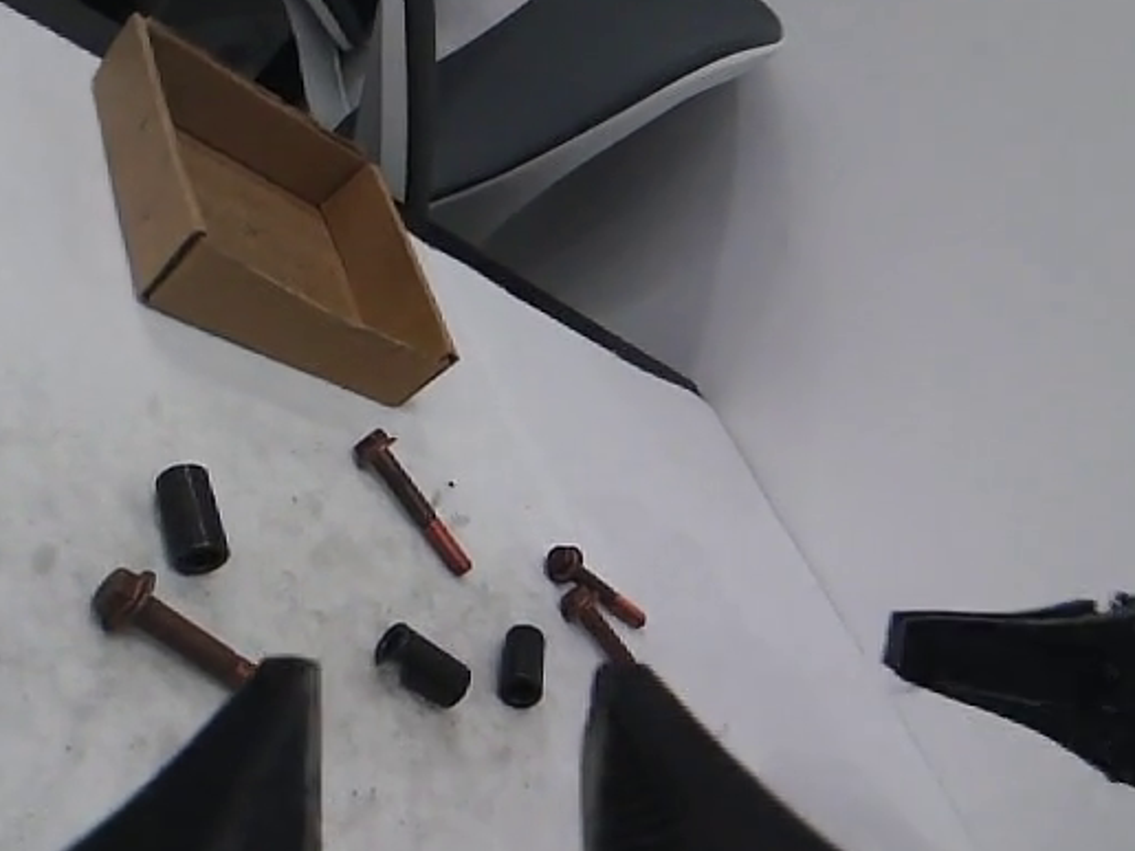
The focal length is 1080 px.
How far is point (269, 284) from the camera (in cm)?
44.0
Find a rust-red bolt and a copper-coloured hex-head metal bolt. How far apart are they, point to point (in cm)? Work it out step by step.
Rust-red bolt: pixel (581, 603), depth ≈ 52.4 cm
Copper-coloured hex-head metal bolt: pixel (126, 603), depth ≈ 30.9 cm
Difference in the image plane ≈ 16.0 cm
Depth difference = 52.4 - 30.9 = 21.5 cm
Total distance = √(difference in the image plane² + depth difference²) = √(16.0² + 21.5²) = 26.8 cm
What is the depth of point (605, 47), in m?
0.94
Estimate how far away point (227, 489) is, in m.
0.40
